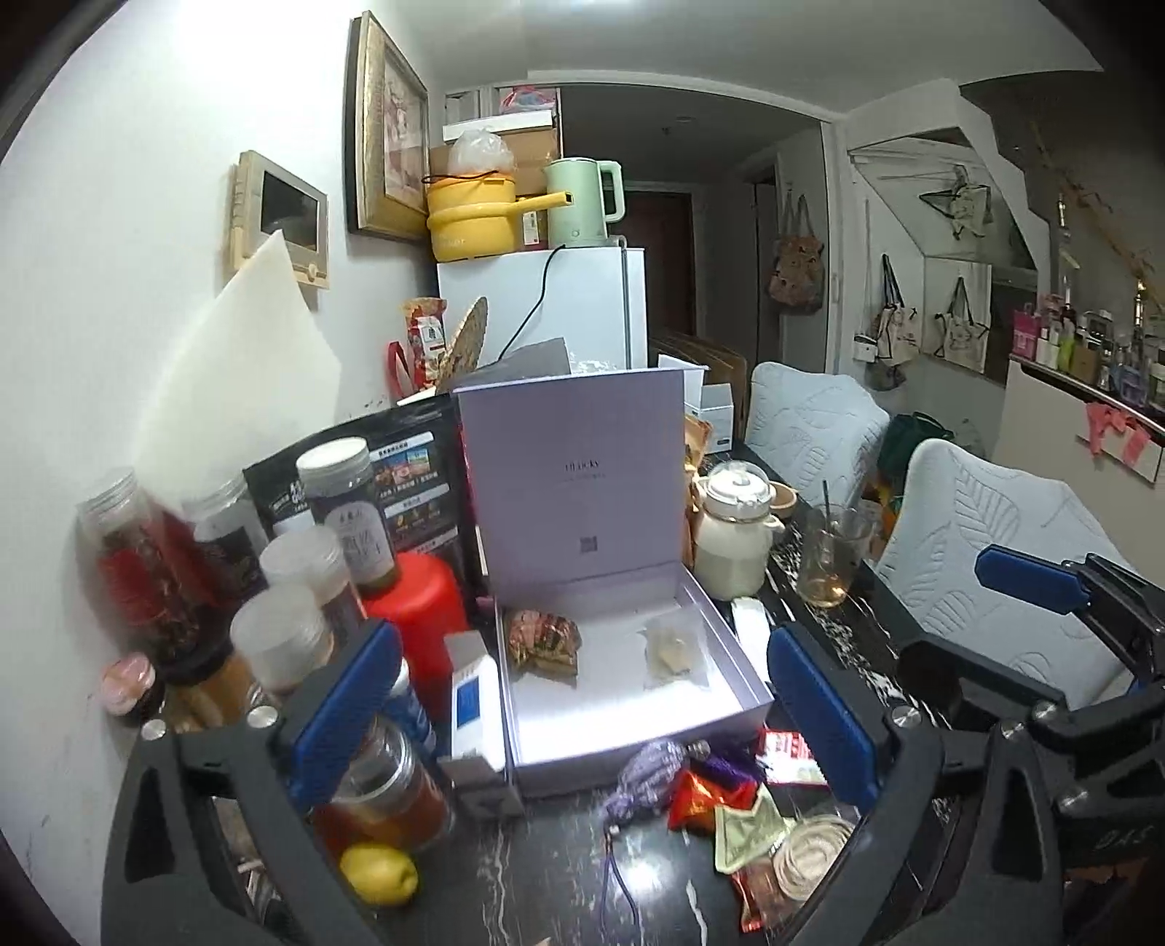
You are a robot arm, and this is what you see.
Estimate the true distance between the lilac box at [576, 768] and the white pot at [732, 543].
(1) 0.530 m
(2) 0.293 m
2
need width of the brown-red snack packet at [545, 641]
(1) 0.076 m
(2) 0.130 m
1
I'm trying to figure out if the white pot at [732, 543] or the red canister at [419, 605] is closer to the camera. Which?
(1) the white pot
(2) the red canister
2
